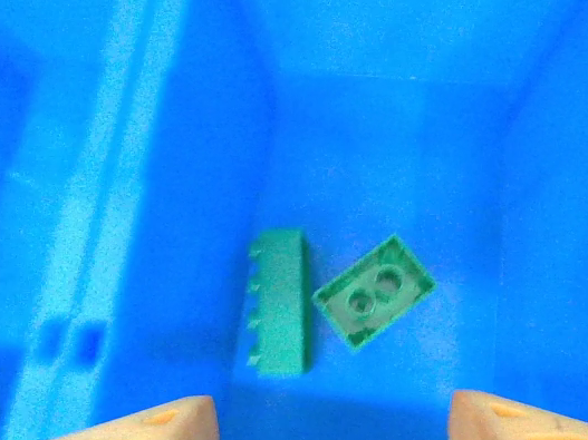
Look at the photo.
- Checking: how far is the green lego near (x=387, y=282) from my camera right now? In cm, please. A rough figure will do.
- Around 20 centimeters.
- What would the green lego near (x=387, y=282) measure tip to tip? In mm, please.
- It comes to about 48 millimeters.
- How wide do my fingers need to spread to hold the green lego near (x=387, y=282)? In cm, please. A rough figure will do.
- About 3 centimeters across.
